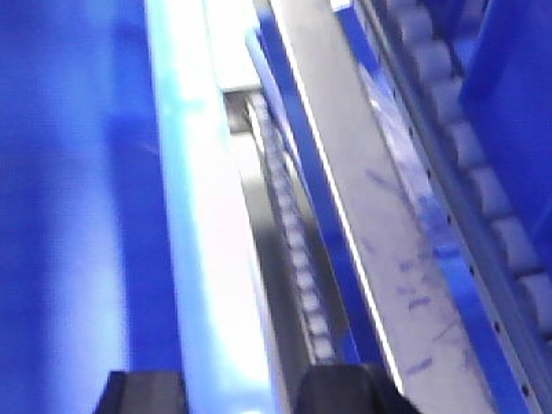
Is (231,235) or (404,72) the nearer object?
(231,235)

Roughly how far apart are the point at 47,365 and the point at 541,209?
10.04 inches

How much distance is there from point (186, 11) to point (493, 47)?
0.24 metres

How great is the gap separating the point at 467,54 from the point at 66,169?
0.26 meters

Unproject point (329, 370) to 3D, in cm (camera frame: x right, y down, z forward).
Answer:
(0.8, 2.6, 10.6)

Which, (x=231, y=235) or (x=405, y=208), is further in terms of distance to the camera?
(x=405, y=208)

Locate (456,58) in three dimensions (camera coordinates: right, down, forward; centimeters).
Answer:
(11.6, -9.6, 45.5)

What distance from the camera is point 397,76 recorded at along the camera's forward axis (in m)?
0.43

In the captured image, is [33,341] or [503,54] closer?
[33,341]

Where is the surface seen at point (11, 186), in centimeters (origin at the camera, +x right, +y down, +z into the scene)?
(-13.6, -1.1, 34.3)

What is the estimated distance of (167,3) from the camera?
0.691ft

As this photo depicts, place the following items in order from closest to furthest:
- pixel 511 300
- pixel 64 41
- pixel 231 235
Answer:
pixel 231 235 → pixel 64 41 → pixel 511 300

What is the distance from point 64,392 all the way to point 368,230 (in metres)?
0.17

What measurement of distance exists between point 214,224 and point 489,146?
0.28 metres

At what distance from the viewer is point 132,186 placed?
0.35 m

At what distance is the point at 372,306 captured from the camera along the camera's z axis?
329 millimetres

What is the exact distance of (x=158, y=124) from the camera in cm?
19.1

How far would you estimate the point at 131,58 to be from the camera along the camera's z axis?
31.3 cm

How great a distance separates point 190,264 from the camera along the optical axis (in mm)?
169

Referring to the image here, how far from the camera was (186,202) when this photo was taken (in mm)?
177

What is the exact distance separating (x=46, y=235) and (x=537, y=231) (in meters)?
0.25

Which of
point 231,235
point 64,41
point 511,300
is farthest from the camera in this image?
point 511,300

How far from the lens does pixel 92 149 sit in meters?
0.36
